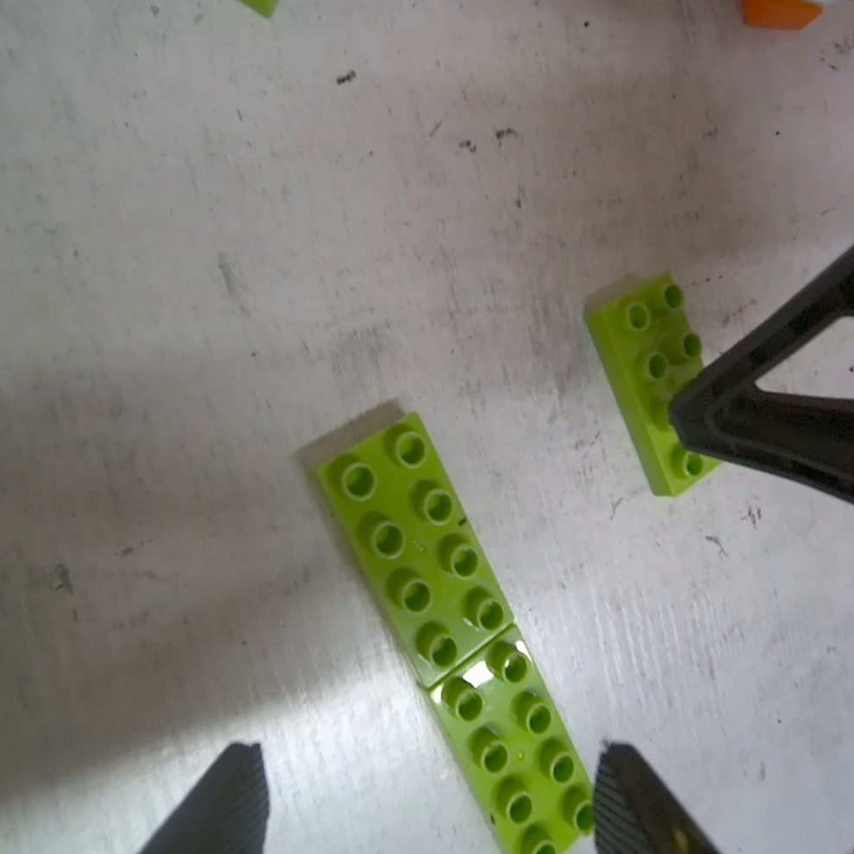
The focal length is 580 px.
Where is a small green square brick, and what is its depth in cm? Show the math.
Location: (495, 709)
Edges: (470, 658), (564, 852)
Size in pixels = sqrt((564 - 470)^2 + (852 - 658)^2) = 216 px
Physical size ≈ 6.2 cm
Depth = focal length * physical size / size in pixels = 580 * 6.2 / 216 = 16.6 cm
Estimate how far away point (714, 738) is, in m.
0.201
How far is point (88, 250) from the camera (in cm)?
13.5
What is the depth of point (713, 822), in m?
0.200
